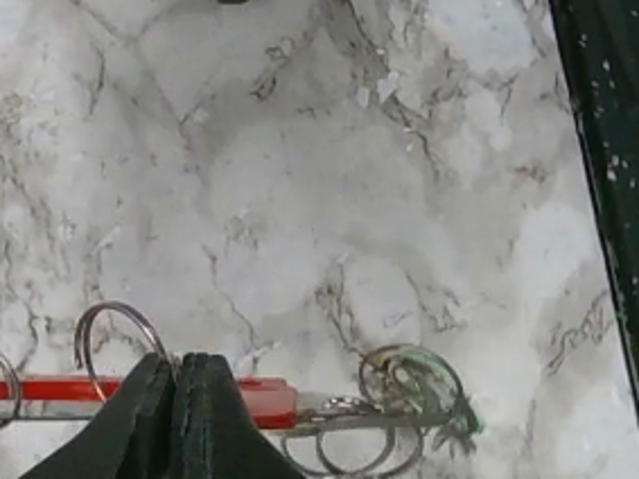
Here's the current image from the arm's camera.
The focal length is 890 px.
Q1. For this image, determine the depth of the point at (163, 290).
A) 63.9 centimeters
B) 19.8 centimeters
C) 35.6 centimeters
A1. C) 35.6 centimeters

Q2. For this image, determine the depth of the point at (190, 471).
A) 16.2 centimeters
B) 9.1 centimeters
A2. B) 9.1 centimeters

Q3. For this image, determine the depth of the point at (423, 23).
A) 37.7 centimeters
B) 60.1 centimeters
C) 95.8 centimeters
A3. A) 37.7 centimeters

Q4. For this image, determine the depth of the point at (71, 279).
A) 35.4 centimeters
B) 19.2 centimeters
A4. A) 35.4 centimeters

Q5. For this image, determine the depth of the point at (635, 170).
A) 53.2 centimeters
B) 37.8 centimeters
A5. B) 37.8 centimeters

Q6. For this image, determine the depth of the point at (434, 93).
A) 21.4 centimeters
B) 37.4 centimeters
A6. B) 37.4 centimeters

